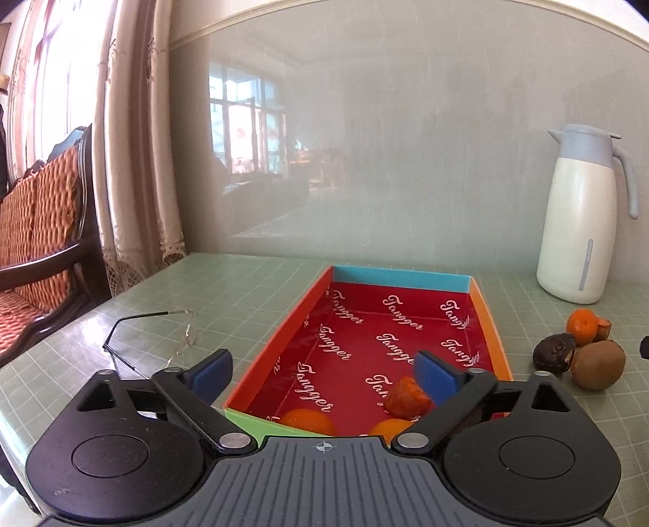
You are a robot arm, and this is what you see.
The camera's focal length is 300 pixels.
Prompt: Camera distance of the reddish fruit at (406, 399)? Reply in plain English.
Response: The depth of the reddish fruit at (406, 399) is 19.6 cm.

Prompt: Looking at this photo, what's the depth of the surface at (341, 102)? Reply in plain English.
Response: Measured from the camera, the surface at (341, 102) is 46.3 cm away.

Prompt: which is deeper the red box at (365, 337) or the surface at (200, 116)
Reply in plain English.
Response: Ranking the red box at (365, 337) and the surface at (200, 116) by depth, the farther comes out as the surface at (200, 116).

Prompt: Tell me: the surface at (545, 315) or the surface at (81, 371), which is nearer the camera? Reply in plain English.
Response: In the comparison between the surface at (545, 315) and the surface at (81, 371), the closer to the camera is the surface at (81, 371).

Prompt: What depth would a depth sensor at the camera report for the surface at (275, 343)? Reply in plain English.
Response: From where the picture was taken, the surface at (275, 343) is about 21.1 cm away.

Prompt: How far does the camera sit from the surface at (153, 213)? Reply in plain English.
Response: Along the camera's viewing axis, the surface at (153, 213) is 59.0 cm out.

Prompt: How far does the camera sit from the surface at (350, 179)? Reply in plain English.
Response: The z-distance from the camera to the surface at (350, 179) is 51.2 cm.

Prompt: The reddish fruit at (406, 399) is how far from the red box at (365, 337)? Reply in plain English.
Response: The direct distance between the red box at (365, 337) and the reddish fruit at (406, 399) works out to 11.2 cm.

